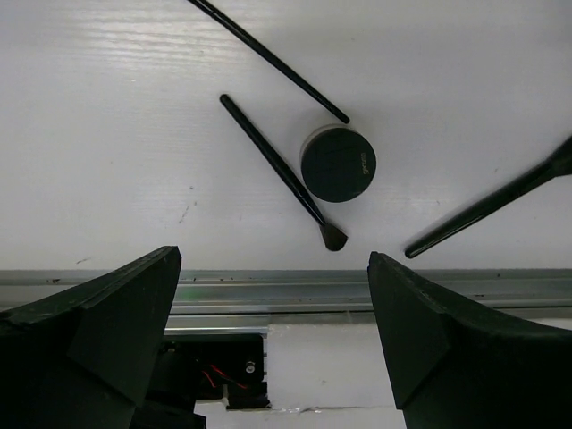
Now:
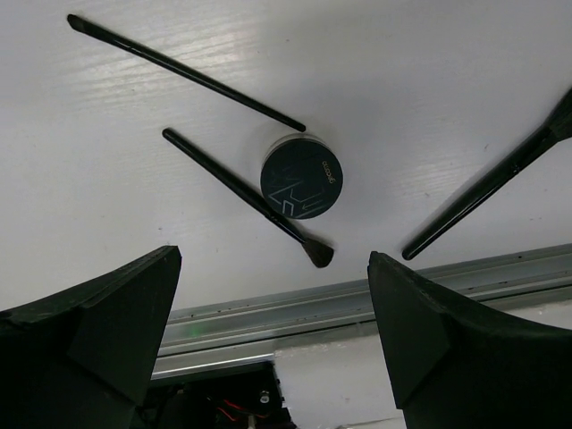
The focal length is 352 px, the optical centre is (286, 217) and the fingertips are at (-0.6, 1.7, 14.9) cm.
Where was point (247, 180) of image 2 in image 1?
[285, 156]
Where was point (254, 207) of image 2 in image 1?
[286, 183]
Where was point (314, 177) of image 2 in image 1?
[350, 166]
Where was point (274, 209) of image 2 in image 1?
[305, 188]
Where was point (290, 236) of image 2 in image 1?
[312, 216]
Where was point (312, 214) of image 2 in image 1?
[338, 200]
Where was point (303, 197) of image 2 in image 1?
[335, 182]
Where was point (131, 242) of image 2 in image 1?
[160, 196]
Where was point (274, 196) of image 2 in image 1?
[311, 175]
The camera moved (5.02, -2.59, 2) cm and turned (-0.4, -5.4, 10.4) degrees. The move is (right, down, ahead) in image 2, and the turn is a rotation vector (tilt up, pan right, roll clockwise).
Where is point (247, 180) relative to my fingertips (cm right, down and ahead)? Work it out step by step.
In image 1: (285, 156)
Lens distortion: small
With the camera's turn undone = (285, 156) rotated by (0.4, 5.4, -10.4) degrees = (307, 151)
Disparity in x = 307 − 247 = 60 px
Pixels from centre = 307 − 286 = 21 px
Depth = (focal length × move right − pixels from centre × move ahead) / disparity = (352 × 5.02 − 21 × 2) / 60 = (1767.04 − 42) / 60 = 1725.04 / 60 = 28.8 cm
Right of the camera = (x − centre x) × depth / focal length = (247 − 286) × 28.8 / 352 = -3.2 cm
Down from the camera = (y − centre y) × depth / focal length = (180 − 217) × 28.8 / 352 = -3.0 cm
Offset = (right, down, depth) − fingertips = (-3.2, -3.0, 28.8) − (-0.6, 1.7, 14.9) = (-2.6, -4.7, 13.9) cm
Between the fingers? no
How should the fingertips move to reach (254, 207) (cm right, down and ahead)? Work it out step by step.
In image 1: (286, 183)
Lens distortion: small
With the camera's turn undone = (286, 183) rotated by (0.4, 5.4, -10.4) degrees = (313, 178)
Disparity in x = 313 − 254 = 59 px
Pixels from centre = 313 − 286 = 27 px
Depth = (focal length × move right − pixels from centre × move ahead) / disparity = (352 × 5.02 − 27 × 2) / 59 = (1767.04 − 54) / 59 = 1713.04 / 59 = 29.0 cm
Right of the camera = (x − centre x) × depth / focal length = (254 − 286) × 29.0 / 352 = -2.6 cm
Down from the camera = (y − centre y) × depth / focal length = (207 − 217) × 29.0 / 352 = -0.8 cm
Offset = (right, down, depth) − fingertips = (-2.6, -0.8, 29.0) − (-0.6, 1.7, 14.9) = (-2.0, -2.5, 14.1) cm
Between the fingers? no
